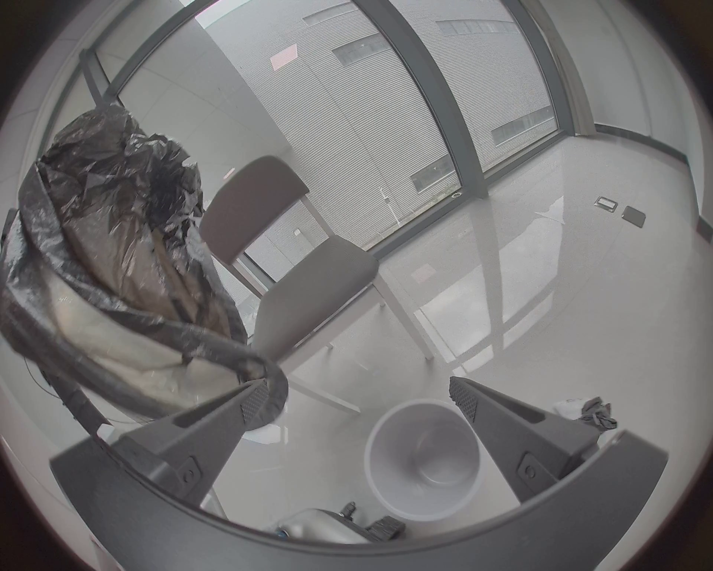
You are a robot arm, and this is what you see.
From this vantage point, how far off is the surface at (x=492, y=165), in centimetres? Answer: 107.3 centimetres
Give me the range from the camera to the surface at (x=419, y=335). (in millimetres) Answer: 544 millimetres
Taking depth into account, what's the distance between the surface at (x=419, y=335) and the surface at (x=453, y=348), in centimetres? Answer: 17.0 centimetres
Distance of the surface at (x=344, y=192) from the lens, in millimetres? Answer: 1032 millimetres
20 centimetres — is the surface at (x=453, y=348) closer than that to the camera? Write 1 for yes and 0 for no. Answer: 0
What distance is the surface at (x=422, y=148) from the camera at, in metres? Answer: 0.972 metres
